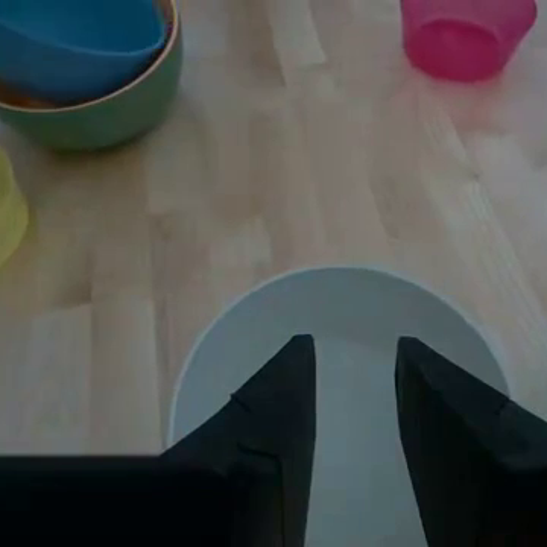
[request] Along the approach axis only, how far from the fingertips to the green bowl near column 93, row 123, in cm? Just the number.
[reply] 28.7
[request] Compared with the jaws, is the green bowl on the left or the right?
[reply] left
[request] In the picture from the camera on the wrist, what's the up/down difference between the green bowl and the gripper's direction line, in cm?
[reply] 3.3 up
